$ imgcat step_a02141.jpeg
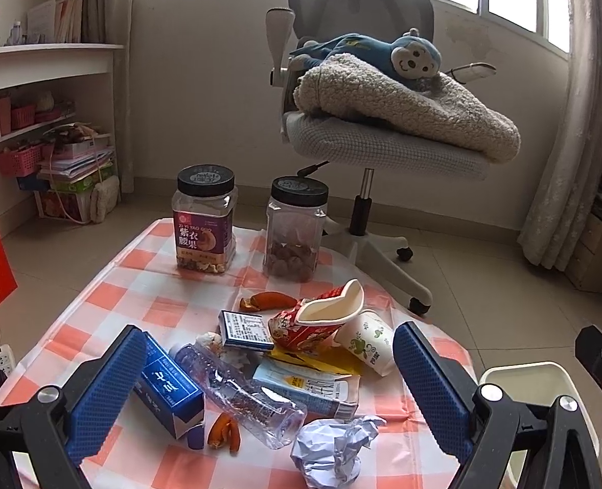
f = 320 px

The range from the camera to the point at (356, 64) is 56 cm.
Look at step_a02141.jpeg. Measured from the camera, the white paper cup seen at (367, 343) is 38 cm away.
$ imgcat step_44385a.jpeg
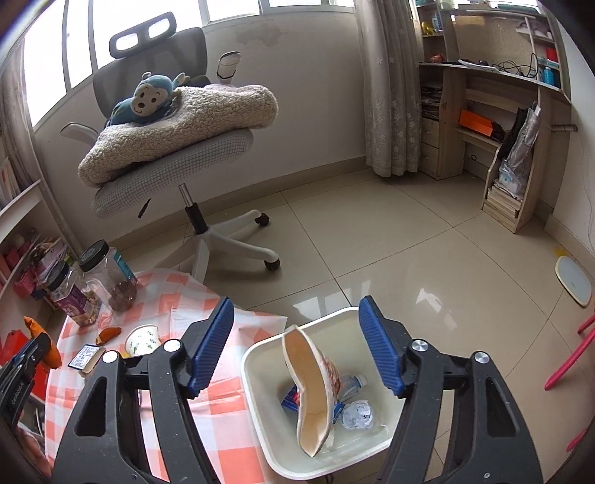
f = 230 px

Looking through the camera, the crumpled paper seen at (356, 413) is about 34 cm away.
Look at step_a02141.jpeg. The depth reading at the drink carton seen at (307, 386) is 33 cm.
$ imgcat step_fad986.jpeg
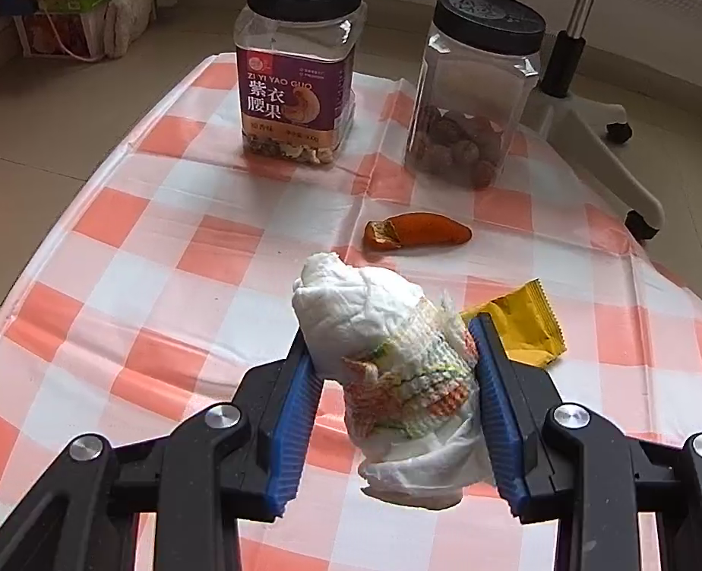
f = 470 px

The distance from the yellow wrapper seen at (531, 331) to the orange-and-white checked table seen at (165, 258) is 28 cm.
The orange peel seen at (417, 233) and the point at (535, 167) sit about 18 cm from each other.
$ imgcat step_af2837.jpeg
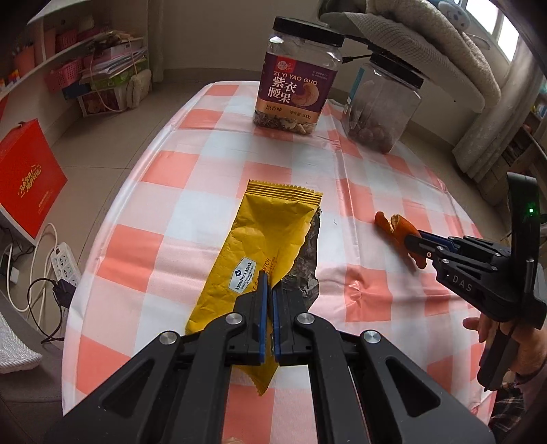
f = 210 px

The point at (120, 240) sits 16 cm from the camera.
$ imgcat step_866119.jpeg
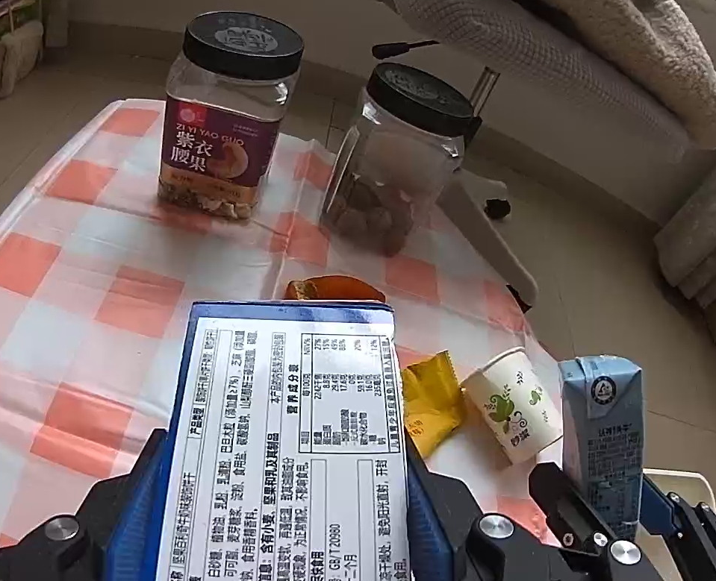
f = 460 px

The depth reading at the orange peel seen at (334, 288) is 37 cm.
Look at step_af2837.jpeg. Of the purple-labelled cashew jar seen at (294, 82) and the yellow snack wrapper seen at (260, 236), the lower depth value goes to the yellow snack wrapper.
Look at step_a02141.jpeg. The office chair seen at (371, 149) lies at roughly 54 cm from the camera.
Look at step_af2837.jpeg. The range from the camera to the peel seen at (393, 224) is 20 cm.
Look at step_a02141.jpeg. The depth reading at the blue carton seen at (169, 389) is 25 cm.
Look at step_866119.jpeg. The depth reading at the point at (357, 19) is 106 cm.
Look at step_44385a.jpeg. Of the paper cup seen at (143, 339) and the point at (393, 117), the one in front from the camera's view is the paper cup seen at (143, 339).
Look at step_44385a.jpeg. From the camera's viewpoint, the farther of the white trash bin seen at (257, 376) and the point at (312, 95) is the point at (312, 95).
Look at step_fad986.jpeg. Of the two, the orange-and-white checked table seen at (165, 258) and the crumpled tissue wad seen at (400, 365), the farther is the orange-and-white checked table.
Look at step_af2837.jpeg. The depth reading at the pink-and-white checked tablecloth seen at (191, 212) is 19 cm.
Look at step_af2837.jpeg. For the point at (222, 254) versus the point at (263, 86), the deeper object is the point at (263, 86).
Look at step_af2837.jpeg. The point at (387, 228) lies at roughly 21 cm from the camera.
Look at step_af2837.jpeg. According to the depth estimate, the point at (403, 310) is 17 cm from the camera.
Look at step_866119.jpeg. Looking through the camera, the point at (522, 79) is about 43 cm away.
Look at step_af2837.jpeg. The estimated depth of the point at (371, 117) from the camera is 27 cm.
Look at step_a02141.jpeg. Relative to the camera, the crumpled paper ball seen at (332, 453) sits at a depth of 24 cm.
